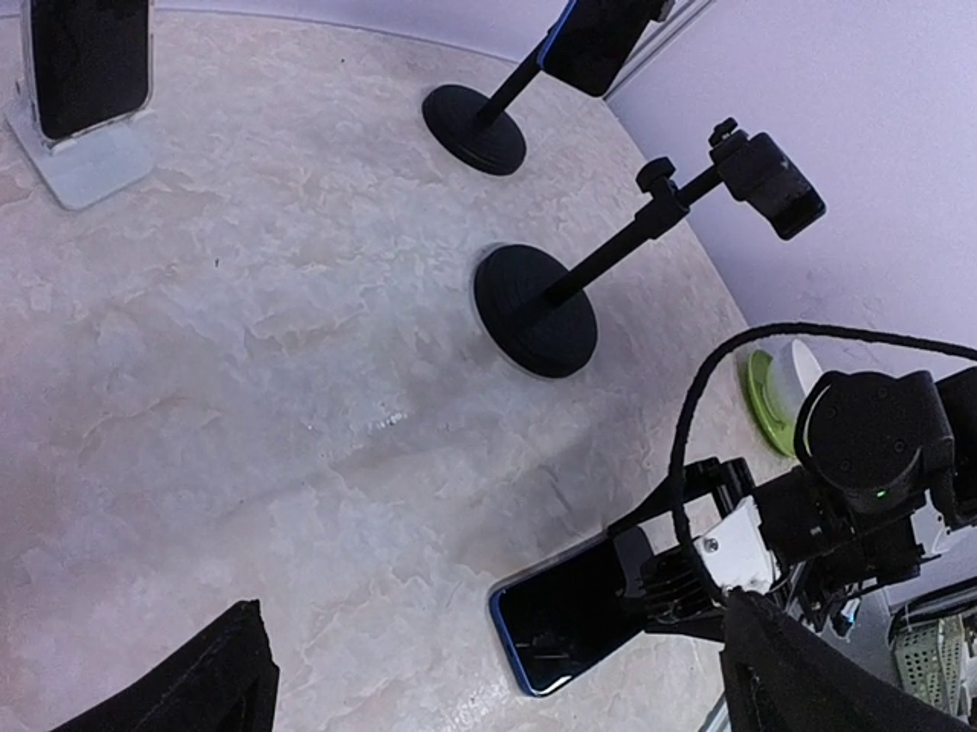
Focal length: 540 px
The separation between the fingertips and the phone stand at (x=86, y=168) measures 319 mm.
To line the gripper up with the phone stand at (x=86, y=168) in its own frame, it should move 233 mm left and 86 mm up.
